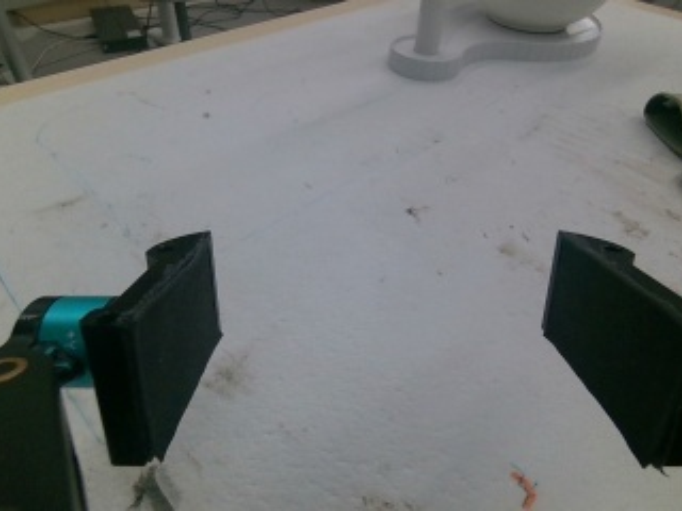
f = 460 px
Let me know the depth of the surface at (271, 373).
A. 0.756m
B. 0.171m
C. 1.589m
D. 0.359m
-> B.
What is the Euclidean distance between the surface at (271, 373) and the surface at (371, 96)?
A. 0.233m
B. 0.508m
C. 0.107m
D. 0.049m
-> A.
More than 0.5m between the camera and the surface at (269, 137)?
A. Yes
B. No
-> B.
